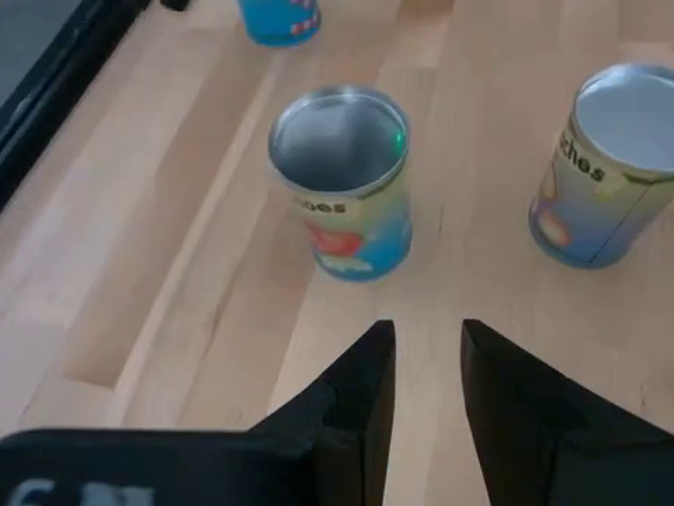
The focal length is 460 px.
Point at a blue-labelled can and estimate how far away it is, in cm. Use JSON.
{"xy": [284, 21], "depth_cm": 36.8}
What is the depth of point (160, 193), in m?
0.323
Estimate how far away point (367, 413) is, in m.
0.062
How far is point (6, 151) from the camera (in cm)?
32.9
